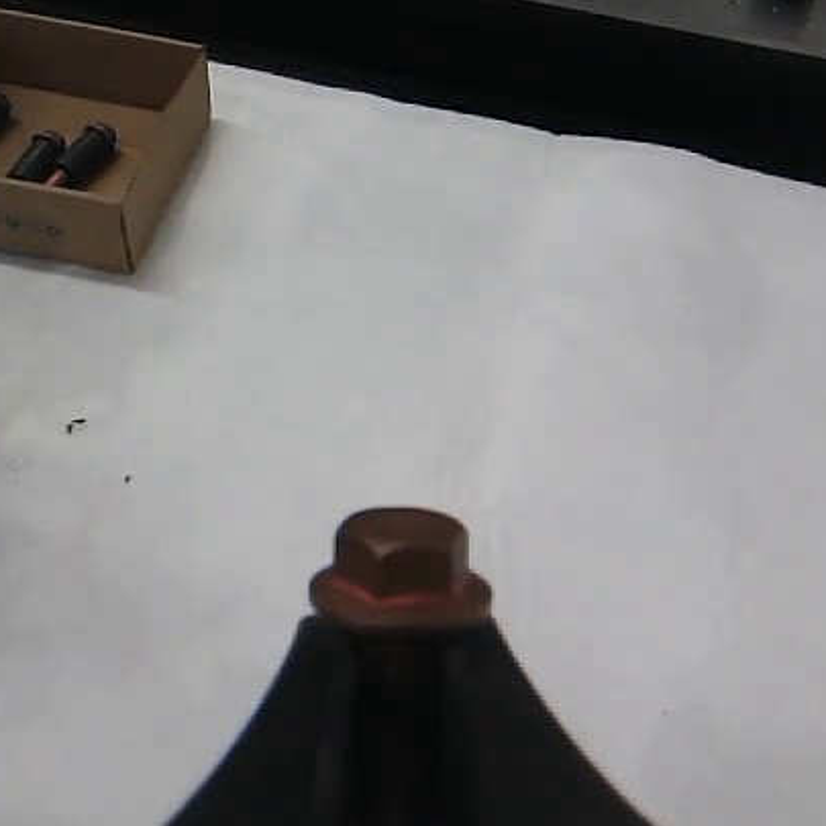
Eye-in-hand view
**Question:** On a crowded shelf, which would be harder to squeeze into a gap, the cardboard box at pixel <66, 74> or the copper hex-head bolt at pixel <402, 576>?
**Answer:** The cardboard box

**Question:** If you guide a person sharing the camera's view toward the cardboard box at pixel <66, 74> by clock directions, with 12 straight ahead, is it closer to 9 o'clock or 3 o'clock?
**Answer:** 9 o'clock

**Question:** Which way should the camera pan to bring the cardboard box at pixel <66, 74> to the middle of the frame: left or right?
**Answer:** Left

